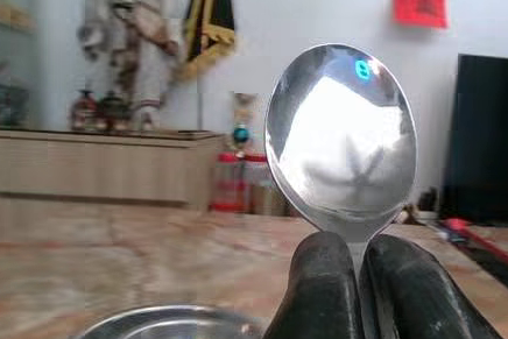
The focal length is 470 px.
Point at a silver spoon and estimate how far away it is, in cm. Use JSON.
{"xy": [340, 141], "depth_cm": 12.1}
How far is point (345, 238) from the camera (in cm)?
10.8
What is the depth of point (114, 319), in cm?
42.6
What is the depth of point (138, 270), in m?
0.706
